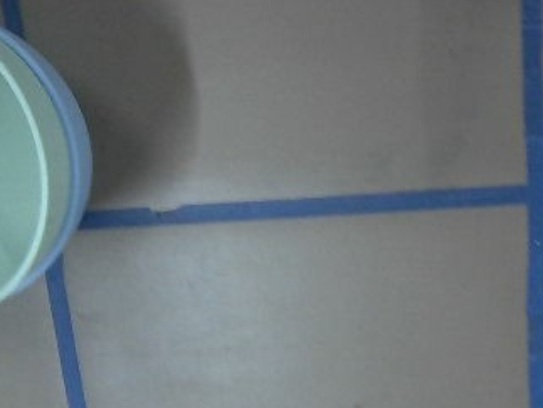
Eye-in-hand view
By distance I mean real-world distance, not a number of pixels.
Tell me how far it is between the spot at (153, 385) and the spot at (115, 205). Roughly is fine.
That's roughly 10 centimetres.

The spot at (115, 205) is how far from the camera? Roughly is fine.
Approximately 41 centimetres.

What distance separates the spot at (135, 336) from the camera? Roughly is fine.
The spot at (135, 336) sits about 42 centimetres away.

Give me the depth of the spot at (153, 385). Roughly is fine.
42 centimetres, roughly.

Using depth, how far is the spot at (7, 284) from the spot at (298, 160)? Roughly is fine.
Close to 14 centimetres.

